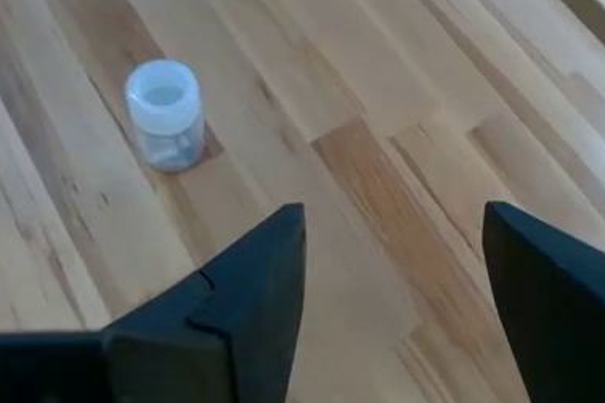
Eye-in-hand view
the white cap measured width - 0.031 m
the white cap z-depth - 0.238 m
